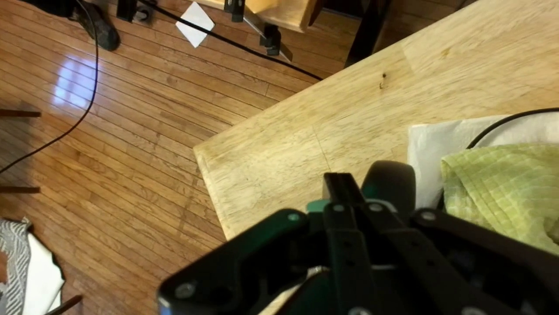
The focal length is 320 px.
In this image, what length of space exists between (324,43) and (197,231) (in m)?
1.024

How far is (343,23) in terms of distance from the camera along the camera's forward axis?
1.268 m

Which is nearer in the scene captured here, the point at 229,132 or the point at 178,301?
the point at 178,301

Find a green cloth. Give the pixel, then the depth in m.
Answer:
[502, 188], 0.294 m

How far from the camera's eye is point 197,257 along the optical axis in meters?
1.538

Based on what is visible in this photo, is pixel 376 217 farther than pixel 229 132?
No

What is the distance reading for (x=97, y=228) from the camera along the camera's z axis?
5.780 feet

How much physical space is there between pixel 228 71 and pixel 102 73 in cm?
76.7

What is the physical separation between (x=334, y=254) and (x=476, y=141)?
295mm

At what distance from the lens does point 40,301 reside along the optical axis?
6.265ft

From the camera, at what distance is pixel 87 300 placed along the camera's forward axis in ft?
5.920

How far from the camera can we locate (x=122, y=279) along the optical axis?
67.24 inches

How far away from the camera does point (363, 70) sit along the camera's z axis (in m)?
0.369

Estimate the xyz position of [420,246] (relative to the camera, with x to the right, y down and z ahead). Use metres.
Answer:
(0.042, 0.026, 0.096)

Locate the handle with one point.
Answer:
(390, 179)

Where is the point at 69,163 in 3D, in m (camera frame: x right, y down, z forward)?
(-1.211, 0.023, 1.825)

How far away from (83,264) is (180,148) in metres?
0.937

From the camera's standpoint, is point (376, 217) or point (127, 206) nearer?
point (376, 217)

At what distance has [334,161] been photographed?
1.259ft
